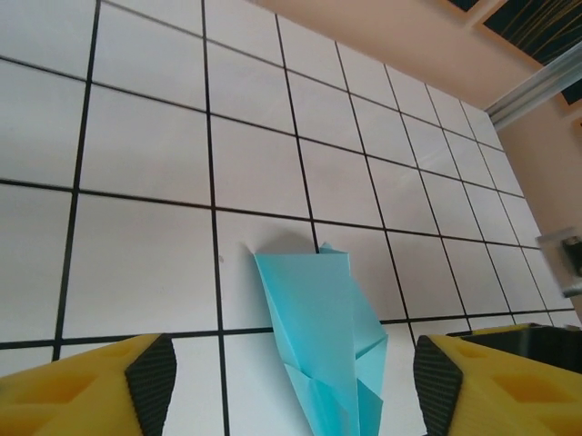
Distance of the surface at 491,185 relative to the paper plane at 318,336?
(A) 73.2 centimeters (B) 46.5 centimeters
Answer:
(B)
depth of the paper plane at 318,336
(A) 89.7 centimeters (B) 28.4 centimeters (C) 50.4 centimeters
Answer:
(B)
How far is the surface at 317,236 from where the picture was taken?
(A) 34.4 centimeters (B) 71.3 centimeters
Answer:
(A)
